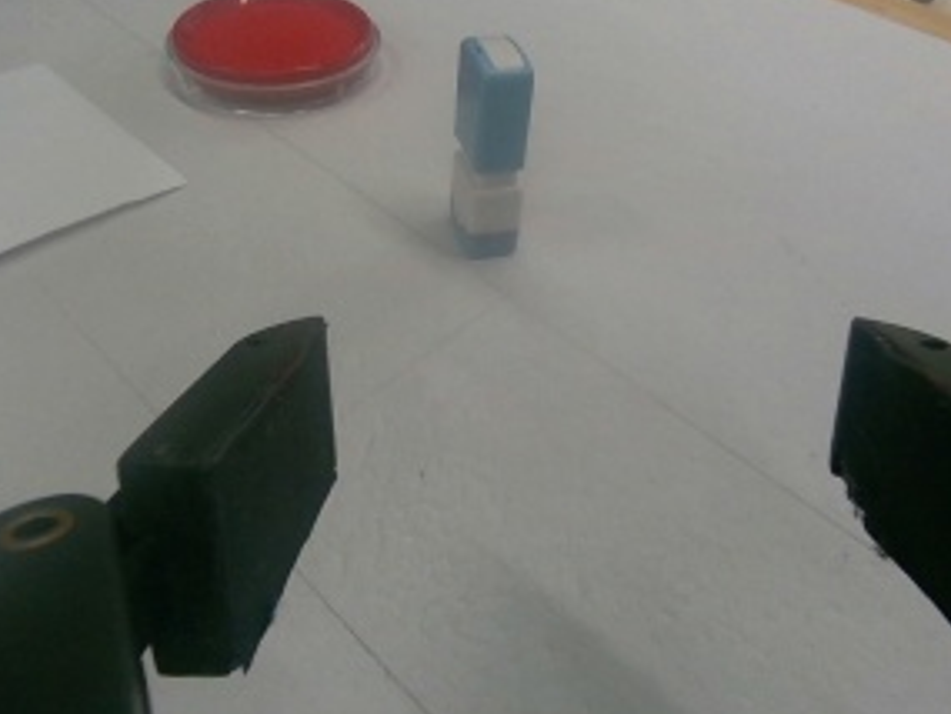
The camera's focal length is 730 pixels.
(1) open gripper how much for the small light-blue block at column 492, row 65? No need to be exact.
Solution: Approx. 2 centimetres
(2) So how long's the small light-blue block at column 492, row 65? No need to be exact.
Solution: Approx. 3 centimetres
